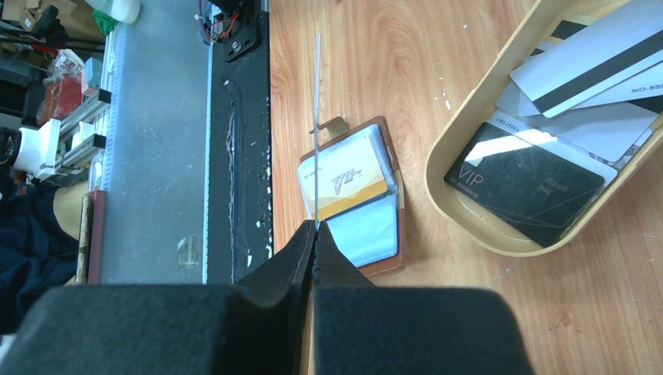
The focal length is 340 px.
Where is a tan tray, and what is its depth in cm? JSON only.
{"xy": [493, 233], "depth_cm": 24.4}
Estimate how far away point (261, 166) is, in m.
0.415
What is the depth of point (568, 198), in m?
0.214
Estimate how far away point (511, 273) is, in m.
0.235
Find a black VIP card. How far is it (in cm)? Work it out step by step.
Location: (528, 185)
Edges: (499, 217), (544, 150)
Apparent size = √((544 - 499)² + (217 - 150)²) = 81 px
Physical size ≈ 5.4 cm
Distance = focal length × physical size / apparent size = 340 × 5.4 / 81 = 22.7 cm
